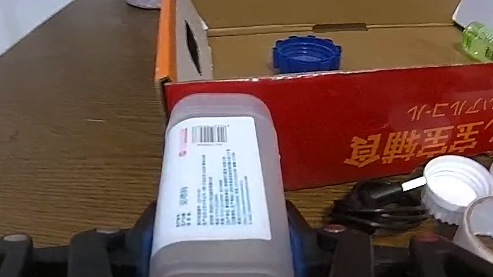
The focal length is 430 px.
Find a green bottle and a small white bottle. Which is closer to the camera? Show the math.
Green bottle: pixel (482, 44), depth ≈ 32.9 cm
Small white bottle: pixel (220, 267), depth ≈ 9.9 cm
Comparison: 9.9 < 32.9
Answer: small white bottle
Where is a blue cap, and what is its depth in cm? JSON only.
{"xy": [299, 54], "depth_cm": 32.5}
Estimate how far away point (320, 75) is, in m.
0.180
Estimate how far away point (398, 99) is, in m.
0.192
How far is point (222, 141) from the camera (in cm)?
13.9
